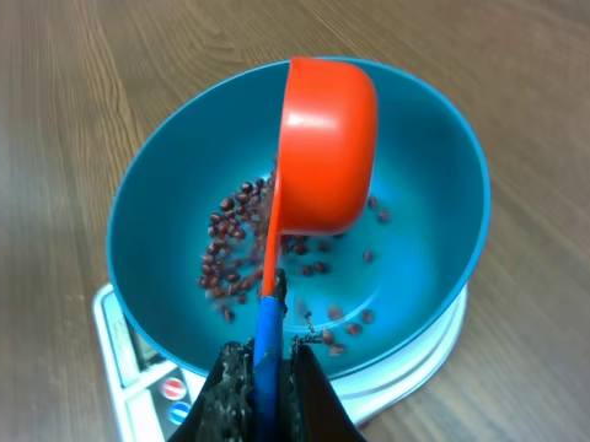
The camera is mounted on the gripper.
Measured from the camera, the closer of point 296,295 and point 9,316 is point 296,295.
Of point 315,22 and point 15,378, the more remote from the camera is point 315,22.
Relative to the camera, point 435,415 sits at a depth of 20.8 centimetres.
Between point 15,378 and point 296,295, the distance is 21.0 centimetres.
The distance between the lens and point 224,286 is 22.2 centimetres.
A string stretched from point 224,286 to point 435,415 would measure 13.0 centimetres.
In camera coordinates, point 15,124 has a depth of 42.7 centimetres.
